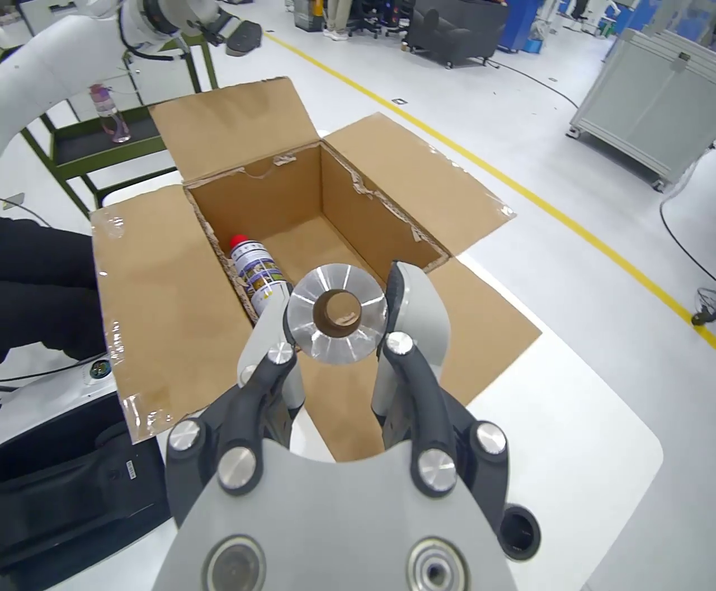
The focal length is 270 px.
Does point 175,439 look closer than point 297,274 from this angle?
Yes

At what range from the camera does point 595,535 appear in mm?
283

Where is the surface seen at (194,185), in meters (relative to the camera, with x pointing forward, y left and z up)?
(0.373, 0.213, 0.142)

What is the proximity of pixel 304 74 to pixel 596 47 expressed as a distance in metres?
5.64

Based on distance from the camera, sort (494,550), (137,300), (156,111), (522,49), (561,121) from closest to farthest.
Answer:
1. (494,550)
2. (137,300)
3. (156,111)
4. (561,121)
5. (522,49)

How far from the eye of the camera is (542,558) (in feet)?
0.90

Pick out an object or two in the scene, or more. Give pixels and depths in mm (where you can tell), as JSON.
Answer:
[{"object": "bottle", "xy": [108, 113], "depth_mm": 914}, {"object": "silvery tape roll", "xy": [338, 312]}]

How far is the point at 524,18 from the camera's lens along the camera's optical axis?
3173 millimetres

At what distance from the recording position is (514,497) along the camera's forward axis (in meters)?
0.31

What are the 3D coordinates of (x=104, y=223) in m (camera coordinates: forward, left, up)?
(0.314, 0.293, 0.077)

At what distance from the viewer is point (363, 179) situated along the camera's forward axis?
0.40 m

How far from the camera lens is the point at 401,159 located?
0.40 metres

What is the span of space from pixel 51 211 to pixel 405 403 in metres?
2.12

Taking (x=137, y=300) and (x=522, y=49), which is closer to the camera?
(x=137, y=300)

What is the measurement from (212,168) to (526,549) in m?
0.59

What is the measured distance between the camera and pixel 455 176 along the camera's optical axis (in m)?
0.38

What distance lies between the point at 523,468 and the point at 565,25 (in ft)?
26.04

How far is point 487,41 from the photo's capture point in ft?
10.21
